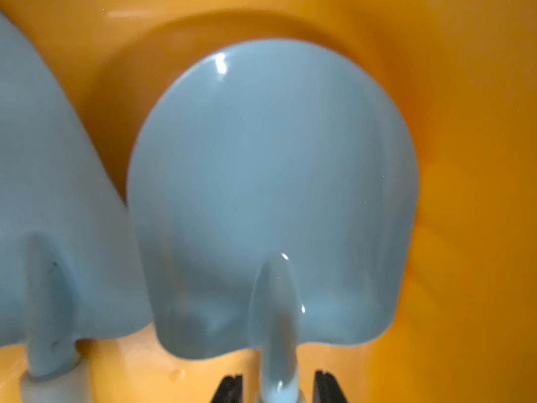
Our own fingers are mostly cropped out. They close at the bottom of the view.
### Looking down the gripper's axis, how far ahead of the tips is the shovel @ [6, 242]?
Around 12 millimeters forward.

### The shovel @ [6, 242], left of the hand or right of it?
Left, judging by the image.

